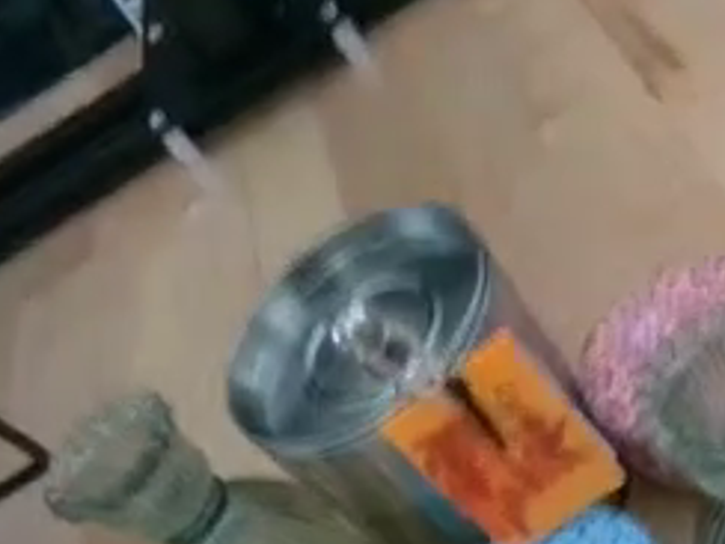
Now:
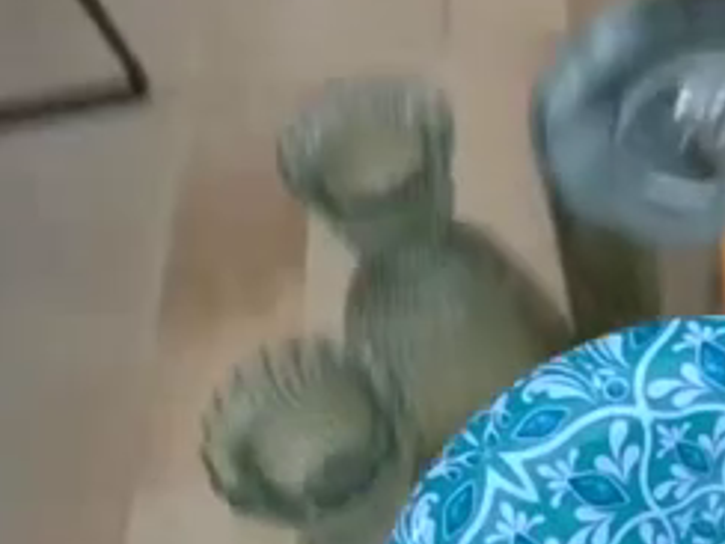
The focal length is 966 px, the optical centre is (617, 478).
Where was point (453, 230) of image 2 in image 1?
[223, 488]
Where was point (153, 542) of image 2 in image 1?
out of view
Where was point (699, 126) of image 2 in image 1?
[359, 339]
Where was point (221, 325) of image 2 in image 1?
out of view
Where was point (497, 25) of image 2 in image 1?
hidden
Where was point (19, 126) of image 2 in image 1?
out of view
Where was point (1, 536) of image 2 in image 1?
out of view
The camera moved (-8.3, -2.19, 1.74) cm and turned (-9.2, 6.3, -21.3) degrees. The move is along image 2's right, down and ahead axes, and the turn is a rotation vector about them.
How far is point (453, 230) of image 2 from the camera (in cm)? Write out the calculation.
Match in image 1: (223, 488)
Lens distortion: small
With the camera's turn undone = (223, 488) rotated by (9.2, -6.3, 21.3) degrees = (139, 155)
Parallax in x = 139 - 453 = -314 px
Pixels from centre = 139 - 617 = -478 px
Depth = (focal length * move right - pixels from centre * move ahead) / parallax = (966 * (-8.3) - (-478) * 1.74) / (-314) = (-8017.8 - (-831.72)) / (-314) = -7186.08 / (-314) = 22.9 cm
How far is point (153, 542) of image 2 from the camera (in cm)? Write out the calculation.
Match in image 1: out of view, so can't triangulate
Estimated depth ≈ 27.5 cm
